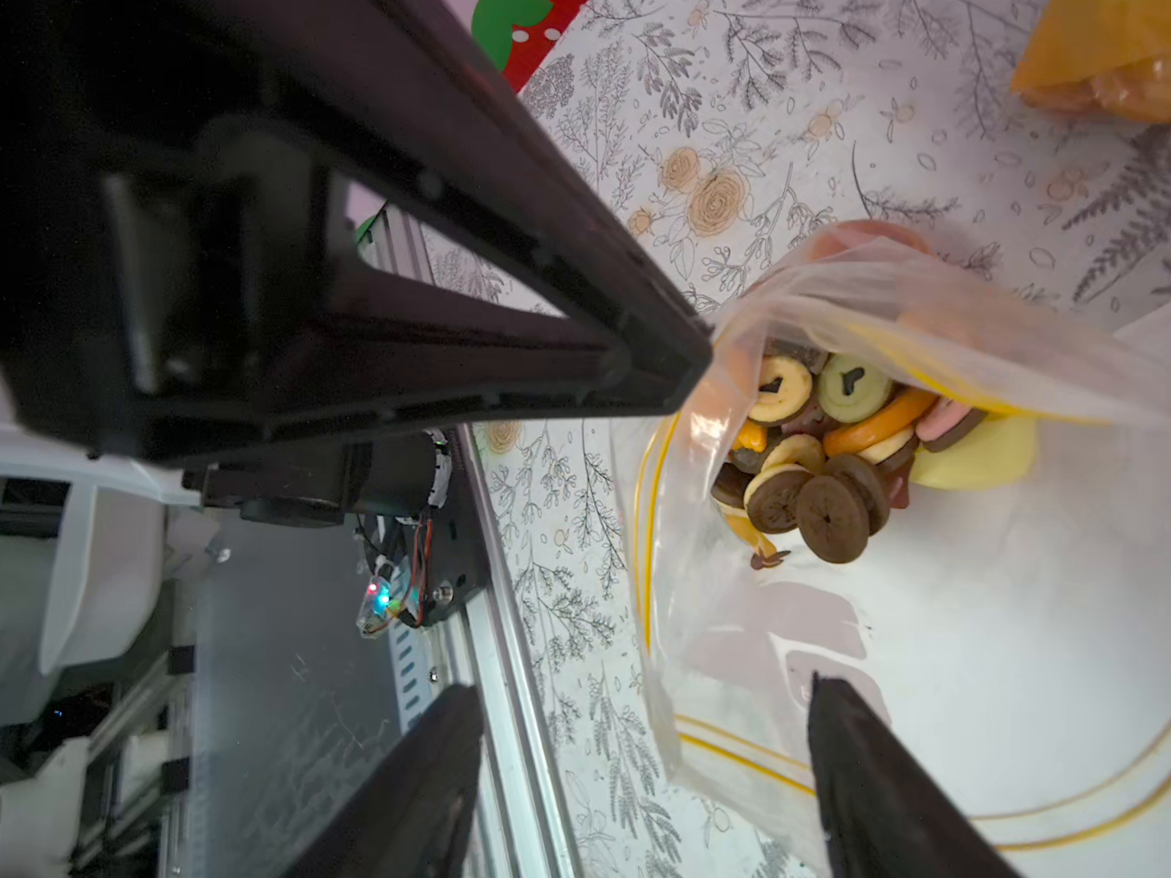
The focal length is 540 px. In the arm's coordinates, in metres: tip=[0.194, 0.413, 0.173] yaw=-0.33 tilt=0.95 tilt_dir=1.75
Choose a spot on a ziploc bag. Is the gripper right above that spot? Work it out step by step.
Ziploc bag: pixel (1044, 619)
Spot straight below the gripper: (864, 659)
Gap right in the picture ≈ 0.062 m
Gap up in the picture ≈ 0.015 m
Picture right, in the arm's axes = (cos(yaw), sin(yaw)) = (cos(-0.33), sin(-0.33)) = (0.946, -0.324)
Picture up, in the arm's axes = (-sin(yaw), cos(yaw)) = (0.324, 0.946)
Move = gap right × picture right + gap up × picture up = 0.062 × (0.946, -0.324) + 0.015 × (0.324, 0.946) = (0.064, -0.006) m
Goal = tip + move = (0.194, 0.413) + (0.064, -0.006) = (0.258, 0.407) m
Length of the move = √(0.064² + (-0.006)²) = 0.064 m
Lined up (within 0.02 m)? 0.064 ≥ 0.02, so no
